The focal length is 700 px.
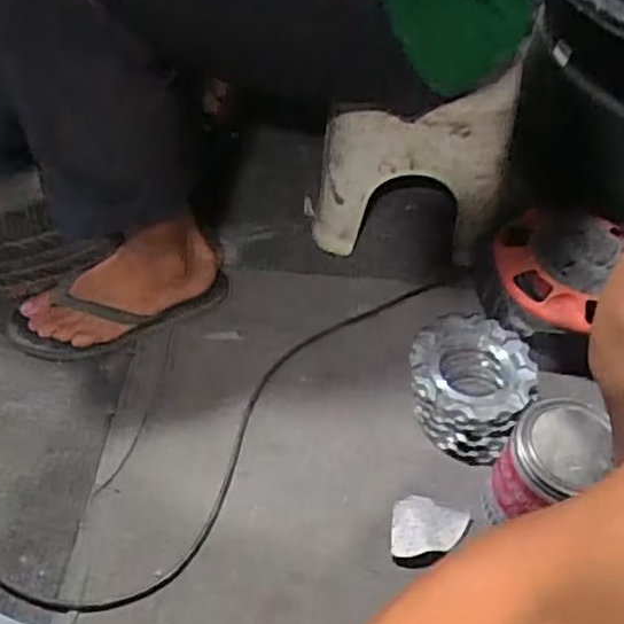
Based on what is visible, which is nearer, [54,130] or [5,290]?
[54,130]

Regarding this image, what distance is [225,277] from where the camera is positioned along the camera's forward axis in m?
0.843

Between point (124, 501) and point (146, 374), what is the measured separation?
0.482 feet

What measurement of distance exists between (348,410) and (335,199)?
10.03 inches

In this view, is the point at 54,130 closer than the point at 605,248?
Yes

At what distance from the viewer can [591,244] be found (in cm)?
80.6

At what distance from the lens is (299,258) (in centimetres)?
87.6

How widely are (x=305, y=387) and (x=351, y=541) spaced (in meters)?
0.182

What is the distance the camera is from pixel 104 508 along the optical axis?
686 millimetres

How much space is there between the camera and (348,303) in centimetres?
83.7

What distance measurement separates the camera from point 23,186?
2.474 ft

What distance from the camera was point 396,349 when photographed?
32.08 inches

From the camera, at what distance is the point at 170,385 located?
30.49 inches

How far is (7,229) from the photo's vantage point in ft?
2.365

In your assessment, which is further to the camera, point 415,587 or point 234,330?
point 234,330

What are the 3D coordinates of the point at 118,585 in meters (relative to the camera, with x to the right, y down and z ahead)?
(-0.179, 0.254, 0.639)

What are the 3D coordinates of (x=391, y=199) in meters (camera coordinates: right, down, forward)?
(0.104, -0.147, 0.911)

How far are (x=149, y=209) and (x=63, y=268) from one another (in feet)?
0.591

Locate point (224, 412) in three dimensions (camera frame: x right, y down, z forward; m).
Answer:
(-0.097, 0.111, 0.764)

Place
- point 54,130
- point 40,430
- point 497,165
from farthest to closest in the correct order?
point 497,165 > point 40,430 > point 54,130

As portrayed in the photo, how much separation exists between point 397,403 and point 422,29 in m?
0.381

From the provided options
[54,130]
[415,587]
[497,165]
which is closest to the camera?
[415,587]

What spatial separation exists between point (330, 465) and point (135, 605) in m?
0.232
